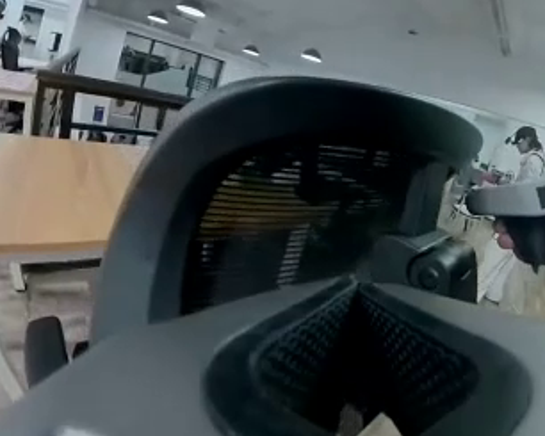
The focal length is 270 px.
Say which is nearer to the lens: pixel <276, 230> or pixel <227, 180>.
Answer:
Pixel <227, 180>
How far away from the viewer does pixel <494, 29> sit? No need to be exact. Write numbers in words.
Answer:
Two hundred seventy-one centimetres
Estimate the distance that separates pixel <494, 29> and pixel <531, 210>. No need to be exact. Write numbers in words.
Answer:
Five hundred twenty-three centimetres
